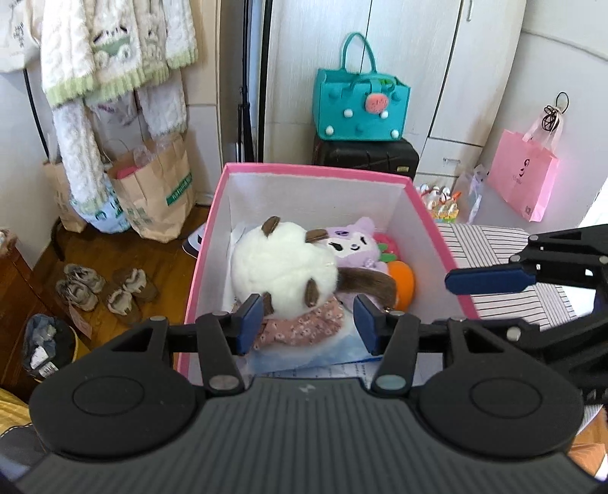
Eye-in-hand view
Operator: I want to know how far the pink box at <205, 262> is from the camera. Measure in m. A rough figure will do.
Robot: approximately 0.21 meters
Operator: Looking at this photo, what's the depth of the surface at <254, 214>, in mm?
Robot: approximately 328 millimeters
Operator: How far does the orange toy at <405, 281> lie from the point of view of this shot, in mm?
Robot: approximately 271 millimeters
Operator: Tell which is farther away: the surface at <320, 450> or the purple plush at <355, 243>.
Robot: the purple plush at <355, 243>
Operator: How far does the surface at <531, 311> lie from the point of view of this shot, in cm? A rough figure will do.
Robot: approximately 31 centimeters
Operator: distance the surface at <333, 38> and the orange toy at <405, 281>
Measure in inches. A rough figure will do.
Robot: approximately 34 inches
